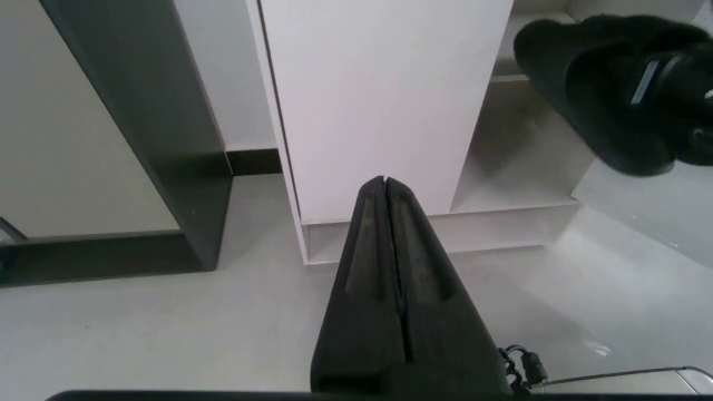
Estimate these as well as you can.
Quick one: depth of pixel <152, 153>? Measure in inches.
18.4 inches
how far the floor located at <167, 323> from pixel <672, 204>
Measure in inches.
30.9 inches
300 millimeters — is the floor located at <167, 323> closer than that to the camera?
no
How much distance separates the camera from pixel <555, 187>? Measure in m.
0.613 meters
